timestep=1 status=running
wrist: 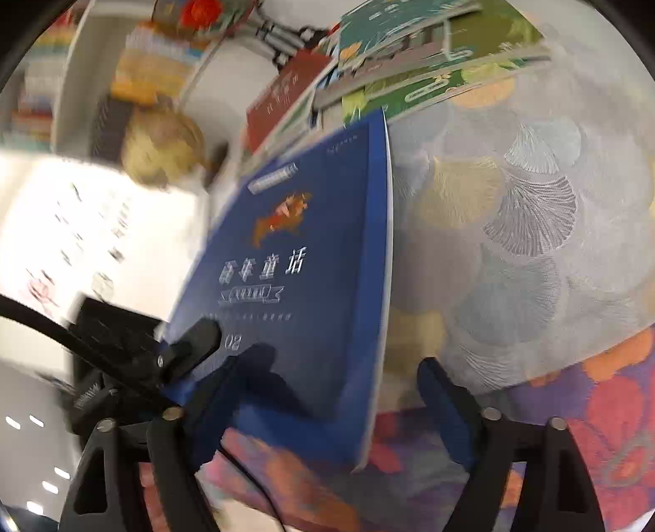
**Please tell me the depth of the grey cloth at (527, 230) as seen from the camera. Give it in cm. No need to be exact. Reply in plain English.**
The depth at the grey cloth at (527, 230) is 10 centimeters.

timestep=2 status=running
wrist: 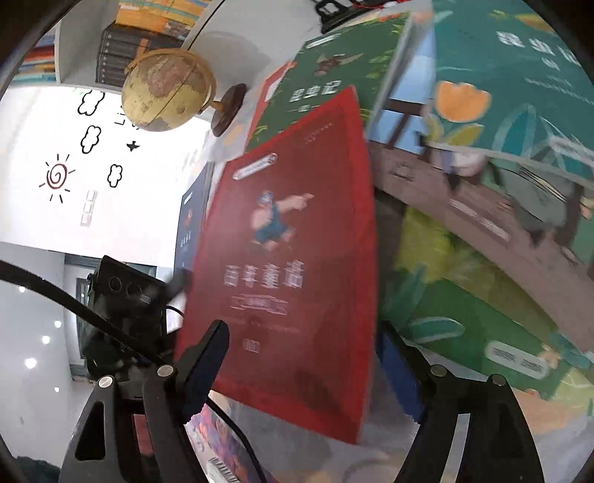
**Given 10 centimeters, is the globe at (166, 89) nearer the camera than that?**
no

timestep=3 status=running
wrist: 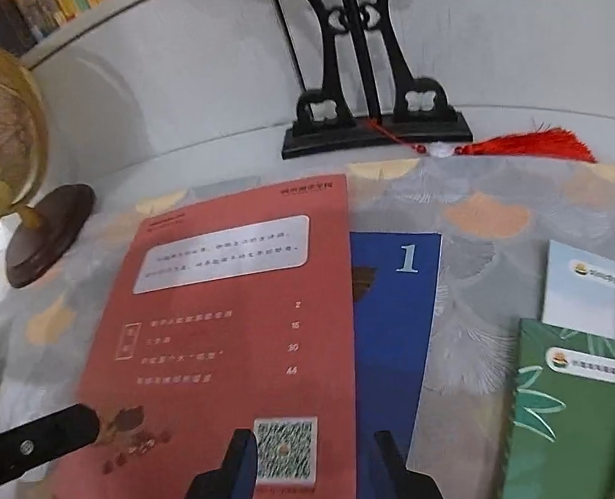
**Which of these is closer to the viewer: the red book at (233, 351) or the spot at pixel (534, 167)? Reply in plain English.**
Between the spot at pixel (534, 167) and the red book at (233, 351), the nearer to the camera turns out to be the red book at (233, 351).

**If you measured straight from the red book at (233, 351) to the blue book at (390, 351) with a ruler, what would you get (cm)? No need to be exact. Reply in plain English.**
The straight-line distance between the red book at (233, 351) and the blue book at (390, 351) is 8 centimeters.

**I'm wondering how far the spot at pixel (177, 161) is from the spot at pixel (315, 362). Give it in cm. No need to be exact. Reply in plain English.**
The 3D distance between the spot at pixel (315, 362) and the spot at pixel (177, 161) comes to 28 centimeters.

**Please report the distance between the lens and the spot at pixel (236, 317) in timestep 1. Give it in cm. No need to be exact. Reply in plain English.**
The depth at the spot at pixel (236, 317) in timestep 1 is 14 centimeters.

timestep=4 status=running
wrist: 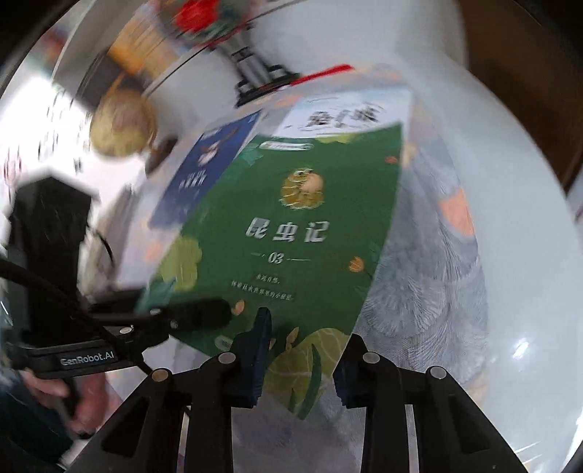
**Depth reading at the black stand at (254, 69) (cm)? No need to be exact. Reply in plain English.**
As far as I can tell, the black stand at (254, 69) is 33 centimeters from the camera.

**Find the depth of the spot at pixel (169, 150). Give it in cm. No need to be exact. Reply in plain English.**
The distance between the lens and the spot at pixel (169, 150) is 47 centimeters.

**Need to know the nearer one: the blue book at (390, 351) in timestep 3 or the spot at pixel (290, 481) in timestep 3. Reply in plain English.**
In the depth comparison of the blue book at (390, 351) in timestep 3 and the spot at pixel (290, 481) in timestep 3, the closer one is the spot at pixel (290, 481) in timestep 3.

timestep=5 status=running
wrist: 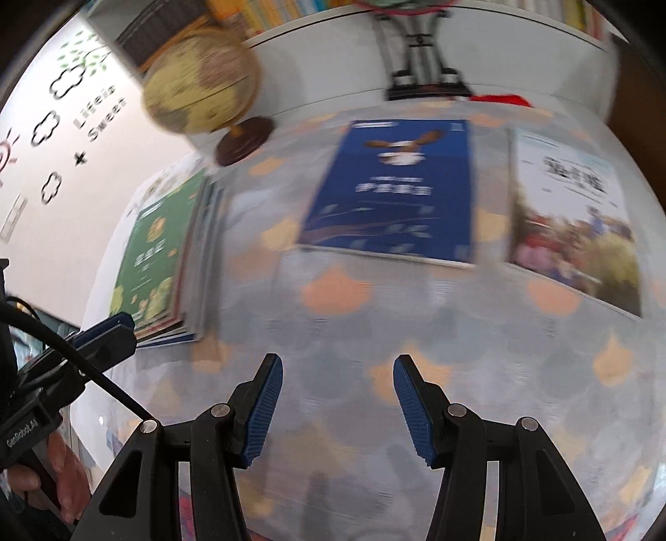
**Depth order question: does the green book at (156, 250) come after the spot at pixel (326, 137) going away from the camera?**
no

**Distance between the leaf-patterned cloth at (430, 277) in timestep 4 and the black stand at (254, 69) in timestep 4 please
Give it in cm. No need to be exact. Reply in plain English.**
A string stretched from the leaf-patterned cloth at (430, 277) in timestep 4 to the black stand at (254, 69) in timestep 4 would measure 47 centimeters.

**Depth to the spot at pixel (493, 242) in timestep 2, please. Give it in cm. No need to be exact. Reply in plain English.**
The photo places the spot at pixel (493, 242) in timestep 2 at a depth of 7 centimeters.

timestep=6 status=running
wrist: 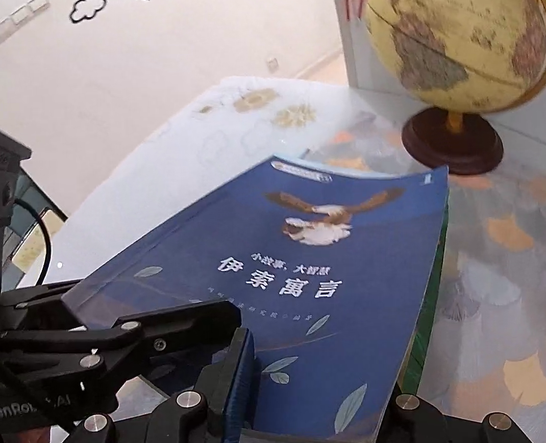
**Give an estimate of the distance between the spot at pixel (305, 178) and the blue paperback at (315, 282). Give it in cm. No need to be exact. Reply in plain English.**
The direct distance between the spot at pixel (305, 178) and the blue paperback at (315, 282) works out to 12 centimeters.

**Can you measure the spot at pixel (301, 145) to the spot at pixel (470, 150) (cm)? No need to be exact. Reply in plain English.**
The Euclidean distance from the spot at pixel (301, 145) to the spot at pixel (470, 150) measures 22 centimeters.

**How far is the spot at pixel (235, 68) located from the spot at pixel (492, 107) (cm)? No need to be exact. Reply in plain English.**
Between the spot at pixel (235, 68) and the spot at pixel (492, 107), the distance is 166 centimeters.

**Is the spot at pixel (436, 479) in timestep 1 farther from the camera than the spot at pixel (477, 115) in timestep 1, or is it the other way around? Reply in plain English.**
From the camera's viewpoint, the farther of the spot at pixel (436, 479) in timestep 1 and the spot at pixel (477, 115) in timestep 1 is the spot at pixel (477, 115) in timestep 1.

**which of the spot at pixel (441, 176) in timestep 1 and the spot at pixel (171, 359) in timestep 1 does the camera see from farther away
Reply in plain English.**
Of the pair the spot at pixel (441, 176) in timestep 1 and the spot at pixel (171, 359) in timestep 1, the one farther out is the spot at pixel (441, 176) in timestep 1.

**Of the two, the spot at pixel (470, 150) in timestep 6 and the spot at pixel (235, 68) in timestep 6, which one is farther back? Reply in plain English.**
Of the spot at pixel (470, 150) in timestep 6 and the spot at pixel (235, 68) in timestep 6, the camera is farther from the spot at pixel (235, 68) in timestep 6.

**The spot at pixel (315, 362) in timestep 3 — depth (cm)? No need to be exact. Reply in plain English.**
The spot at pixel (315, 362) in timestep 3 is at a depth of 17 centimeters.

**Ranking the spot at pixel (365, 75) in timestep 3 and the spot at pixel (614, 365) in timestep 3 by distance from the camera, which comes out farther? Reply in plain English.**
When the spot at pixel (365, 75) in timestep 3 and the spot at pixel (614, 365) in timestep 3 are compared by camera distance, the farther is the spot at pixel (365, 75) in timestep 3.

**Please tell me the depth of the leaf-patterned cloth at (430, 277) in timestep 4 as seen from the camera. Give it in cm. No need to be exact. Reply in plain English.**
The camera sees the leaf-patterned cloth at (430, 277) in timestep 4 at a depth of 13 centimeters.

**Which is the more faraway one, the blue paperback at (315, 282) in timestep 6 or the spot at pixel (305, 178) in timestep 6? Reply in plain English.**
From the camera's viewpoint, the farther of the blue paperback at (315, 282) in timestep 6 and the spot at pixel (305, 178) in timestep 6 is the spot at pixel (305, 178) in timestep 6.

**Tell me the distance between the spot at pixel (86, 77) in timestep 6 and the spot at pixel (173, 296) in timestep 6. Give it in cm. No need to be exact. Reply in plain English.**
A string stretched from the spot at pixel (86, 77) in timestep 6 to the spot at pixel (173, 296) in timestep 6 would measure 135 centimeters.

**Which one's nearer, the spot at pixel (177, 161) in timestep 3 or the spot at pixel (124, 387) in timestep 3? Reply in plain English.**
Measured from the camera, the closer of the spot at pixel (177, 161) in timestep 3 and the spot at pixel (124, 387) in timestep 3 is the spot at pixel (124, 387) in timestep 3.

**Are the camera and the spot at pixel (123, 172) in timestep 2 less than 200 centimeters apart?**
yes

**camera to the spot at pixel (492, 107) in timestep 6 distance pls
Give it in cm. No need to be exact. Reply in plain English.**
The photo places the spot at pixel (492, 107) in timestep 6 at a depth of 24 centimeters.

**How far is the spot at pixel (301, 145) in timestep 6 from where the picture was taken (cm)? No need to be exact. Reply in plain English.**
The distance from the camera to the spot at pixel (301, 145) in timestep 6 is 42 centimeters.

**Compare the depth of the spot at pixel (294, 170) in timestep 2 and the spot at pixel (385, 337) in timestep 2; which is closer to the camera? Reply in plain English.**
From the camera's viewpoint, the closer of the spot at pixel (294, 170) in timestep 2 and the spot at pixel (385, 337) in timestep 2 is the spot at pixel (385, 337) in timestep 2.

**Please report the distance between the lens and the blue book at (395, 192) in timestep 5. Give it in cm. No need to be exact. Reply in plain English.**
The blue book at (395, 192) in timestep 5 appears at a camera distance of 23 centimeters.

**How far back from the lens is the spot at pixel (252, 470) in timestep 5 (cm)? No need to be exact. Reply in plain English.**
The z-distance from the camera to the spot at pixel (252, 470) in timestep 5 is 18 centimeters.

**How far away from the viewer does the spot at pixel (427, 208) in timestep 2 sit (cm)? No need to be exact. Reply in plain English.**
The camera is separated from the spot at pixel (427, 208) in timestep 2 by 10 centimeters.

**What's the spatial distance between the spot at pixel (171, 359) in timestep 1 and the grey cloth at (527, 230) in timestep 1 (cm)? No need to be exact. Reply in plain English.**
The segment joining the spot at pixel (171, 359) in timestep 1 and the grey cloth at (527, 230) in timestep 1 has a length of 19 centimeters.

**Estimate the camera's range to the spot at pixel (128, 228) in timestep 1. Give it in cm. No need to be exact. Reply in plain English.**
The spot at pixel (128, 228) in timestep 1 lies at roughly 150 centimeters from the camera.

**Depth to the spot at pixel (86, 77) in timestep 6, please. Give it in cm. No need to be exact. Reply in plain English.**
Looking through the camera, the spot at pixel (86, 77) in timestep 6 is about 106 centimeters away.

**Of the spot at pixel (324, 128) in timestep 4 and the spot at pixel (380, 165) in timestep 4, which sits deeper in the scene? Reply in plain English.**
Seen from the camera, of the spot at pixel (324, 128) in timestep 4 and the spot at pixel (380, 165) in timestep 4 the further one is the spot at pixel (324, 128) in timestep 4.

